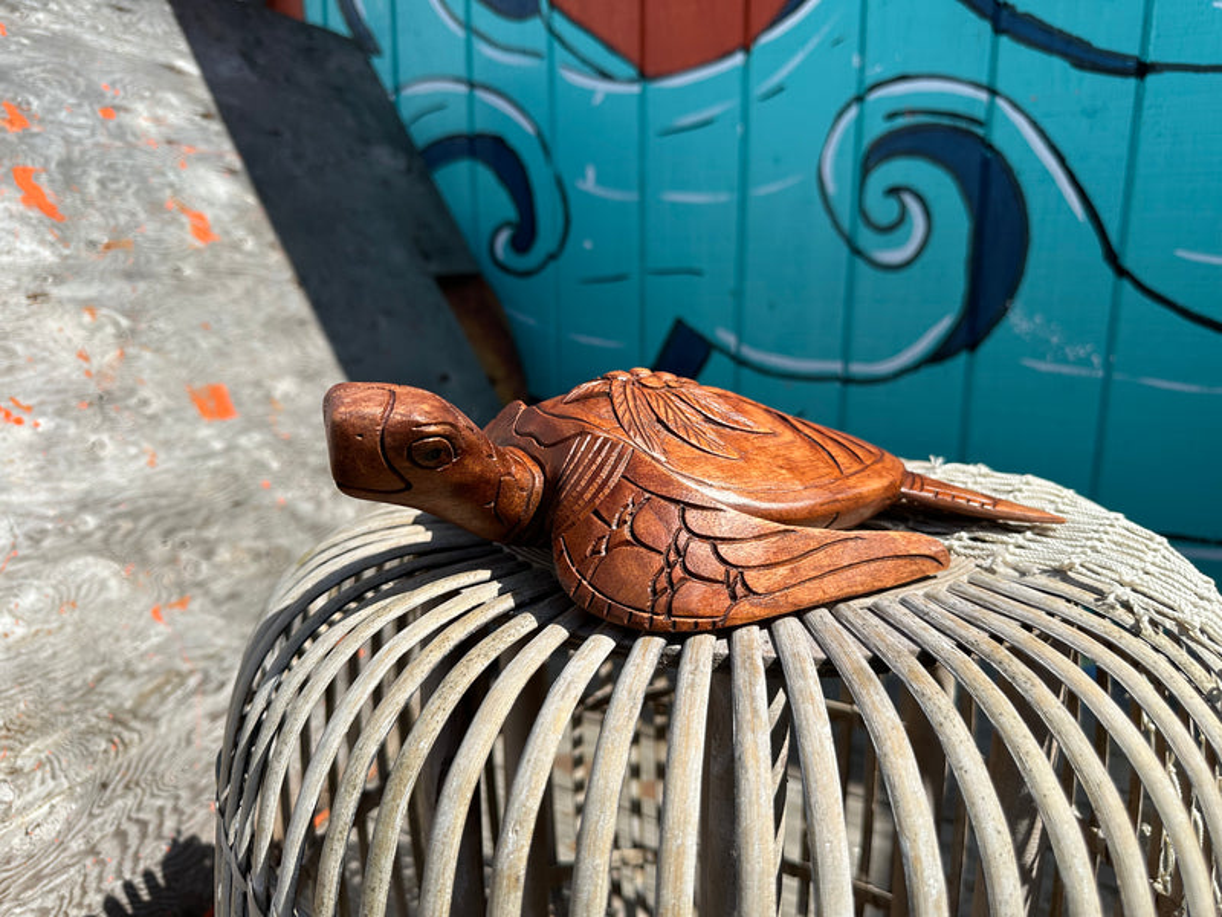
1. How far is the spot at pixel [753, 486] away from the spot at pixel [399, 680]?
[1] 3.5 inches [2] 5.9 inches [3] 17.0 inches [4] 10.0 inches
[2]
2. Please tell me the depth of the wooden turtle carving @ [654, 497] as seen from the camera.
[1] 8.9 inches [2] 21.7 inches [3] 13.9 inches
[3]
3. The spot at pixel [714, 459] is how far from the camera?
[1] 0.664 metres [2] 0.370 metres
[2]
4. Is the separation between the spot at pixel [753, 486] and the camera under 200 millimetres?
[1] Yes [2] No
[2]
